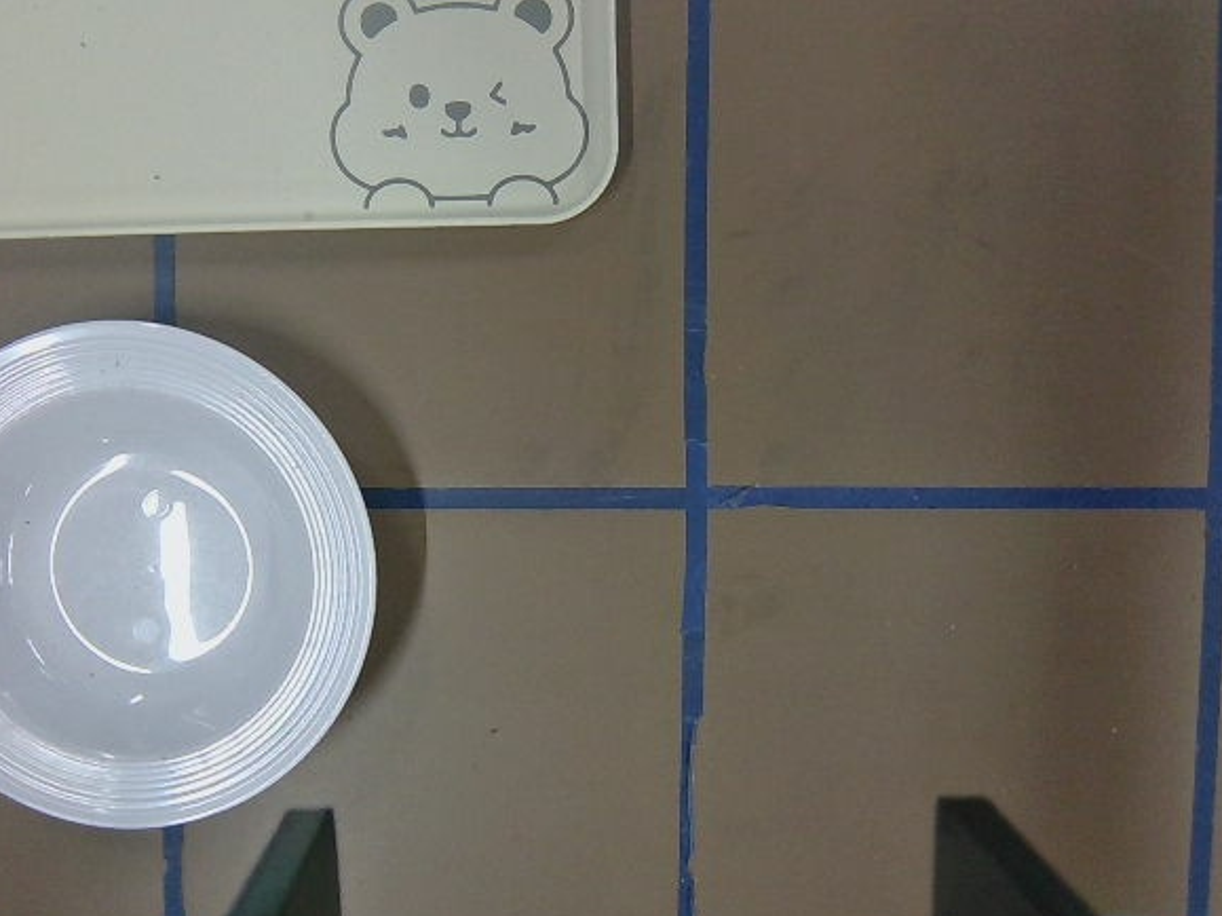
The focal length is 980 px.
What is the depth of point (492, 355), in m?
0.445
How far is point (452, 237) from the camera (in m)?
0.442
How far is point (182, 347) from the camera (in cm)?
41.5
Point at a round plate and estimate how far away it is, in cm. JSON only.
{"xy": [127, 556], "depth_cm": 44.7}
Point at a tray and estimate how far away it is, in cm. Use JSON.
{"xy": [62, 100], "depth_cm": 43.9}
